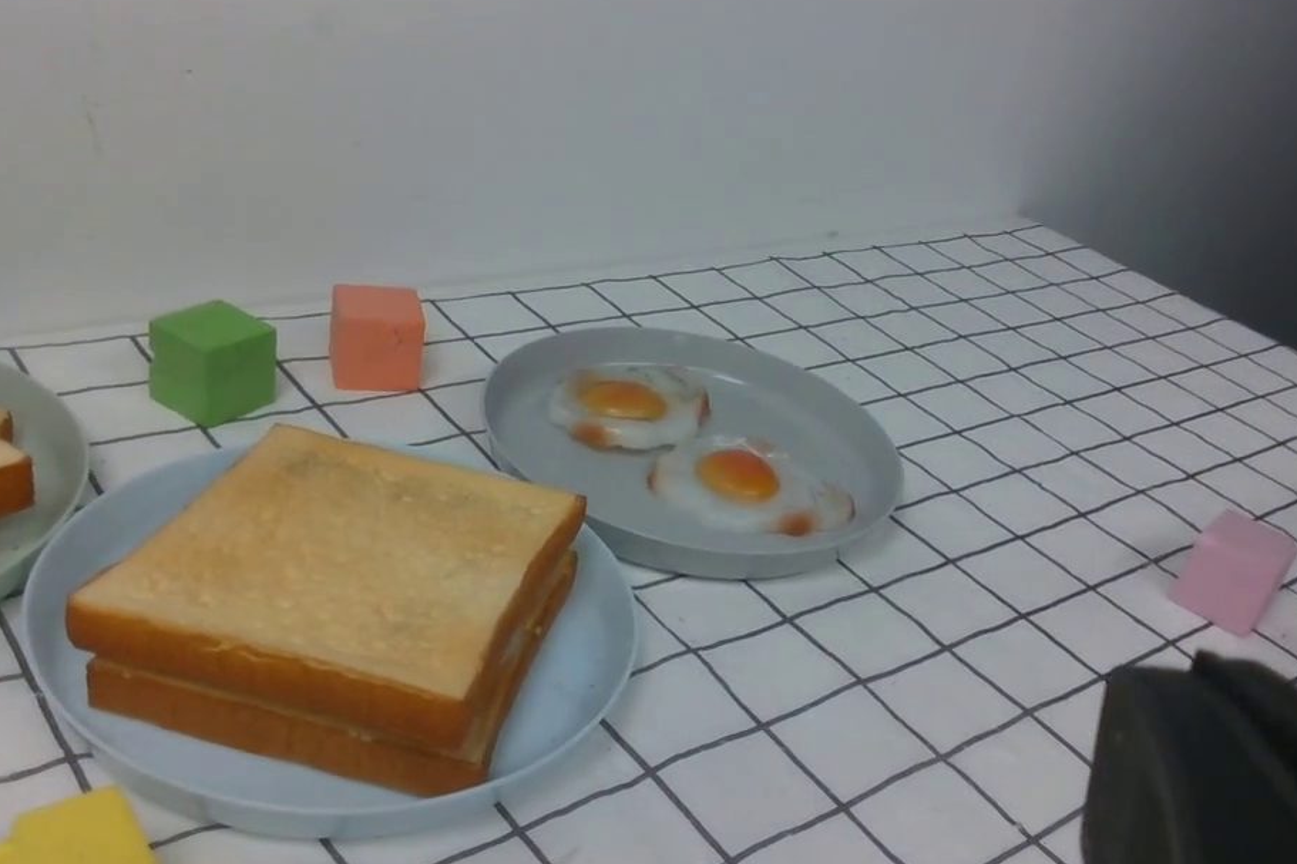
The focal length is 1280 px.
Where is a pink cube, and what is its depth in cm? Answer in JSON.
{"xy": [1233, 574], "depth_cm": 53.3}
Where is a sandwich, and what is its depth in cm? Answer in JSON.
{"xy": [338, 567], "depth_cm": 38.5}
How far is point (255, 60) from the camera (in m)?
0.561
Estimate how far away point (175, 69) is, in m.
0.542
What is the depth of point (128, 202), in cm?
55.7
